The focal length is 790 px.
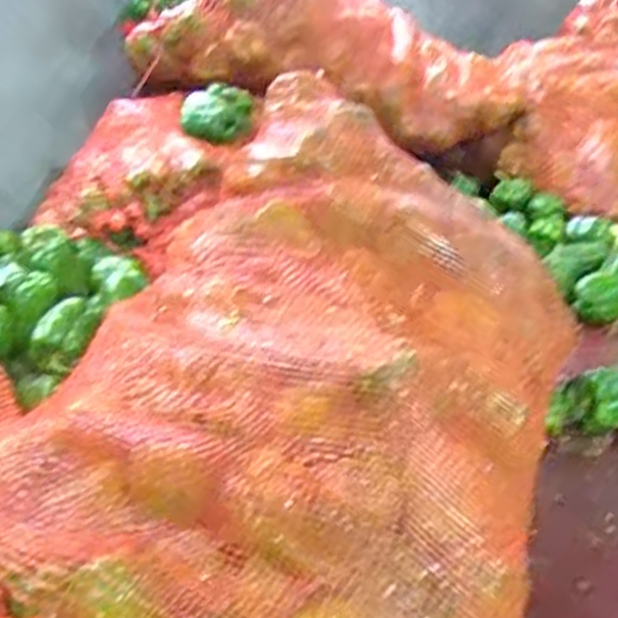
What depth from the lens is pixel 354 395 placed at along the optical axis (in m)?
0.646

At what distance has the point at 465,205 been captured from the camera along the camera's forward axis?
35.18 inches

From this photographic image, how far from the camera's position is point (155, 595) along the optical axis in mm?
593

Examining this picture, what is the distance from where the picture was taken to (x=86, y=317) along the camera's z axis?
3.197 ft

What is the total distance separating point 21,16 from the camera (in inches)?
50.82

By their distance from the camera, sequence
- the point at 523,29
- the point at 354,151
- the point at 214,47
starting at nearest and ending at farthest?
1. the point at 354,151
2. the point at 214,47
3. the point at 523,29

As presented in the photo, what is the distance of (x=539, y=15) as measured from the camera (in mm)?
2488

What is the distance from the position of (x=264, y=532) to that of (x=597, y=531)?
404mm

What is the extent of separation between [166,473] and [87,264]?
513mm

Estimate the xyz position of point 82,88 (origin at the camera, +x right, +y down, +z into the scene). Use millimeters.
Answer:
(-410, -398, 1405)

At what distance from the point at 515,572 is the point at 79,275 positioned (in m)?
0.711

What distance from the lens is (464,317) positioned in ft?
2.531

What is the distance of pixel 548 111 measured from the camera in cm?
152.0

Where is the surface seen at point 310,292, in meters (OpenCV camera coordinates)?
(0.001, -0.016, 0.741)

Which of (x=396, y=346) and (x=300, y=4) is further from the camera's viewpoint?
(x=300, y=4)

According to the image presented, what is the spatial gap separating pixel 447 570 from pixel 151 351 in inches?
12.92

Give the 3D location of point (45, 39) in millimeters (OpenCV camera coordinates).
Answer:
(-452, -462, 1331)

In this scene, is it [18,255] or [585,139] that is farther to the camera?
[585,139]

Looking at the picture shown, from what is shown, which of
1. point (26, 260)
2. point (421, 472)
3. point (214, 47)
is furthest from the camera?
point (214, 47)

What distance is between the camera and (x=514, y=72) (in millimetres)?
1589

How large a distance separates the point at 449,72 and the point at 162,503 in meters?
1.131

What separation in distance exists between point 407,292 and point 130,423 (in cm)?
28.5

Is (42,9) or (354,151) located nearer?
(354,151)
